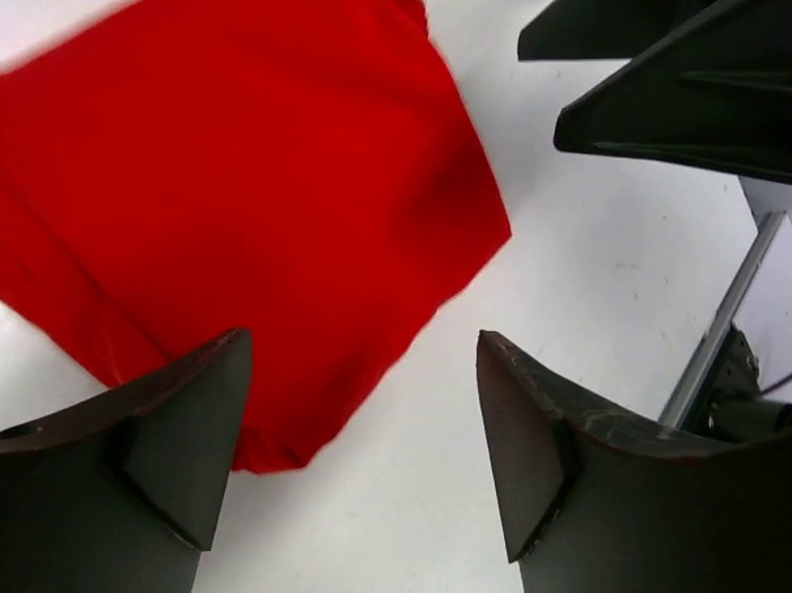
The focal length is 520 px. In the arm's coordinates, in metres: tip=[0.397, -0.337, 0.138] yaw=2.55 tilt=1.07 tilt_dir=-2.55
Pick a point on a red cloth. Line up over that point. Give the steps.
Red cloth: at (249, 153)
Going straight down, the gripper lands at: (228, 330)
Gap right in the image ~ -0.007 m (as if seen from straight overhead; perspective puts the point's pixel right of the landing spot)
Gap up in the image ~ 0.075 m
Image right, in the arm's axes = (cos(yaw), sin(yaw)) = (cos(2.55), sin(2.55)) = (-0.830, 0.558)
Image up, in the arm's axes = (-sin(yaw), cos(yaw)) = (-0.558, -0.830)
Move = gap right * image right + gap up * image up = -0.007 * (-0.830, 0.558) + 0.075 * (-0.558, -0.830) = (-0.036, -0.066) m
Target = tip + move = (0.397, -0.337) + (-0.036, -0.066) = (0.361, -0.403) m
Length of the move = sqrt((-0.036)**2 + (-0.066)**2) = 0.075 m
Lined up before the move (within 0.02 m)? 0.075 >= 0.02, so no
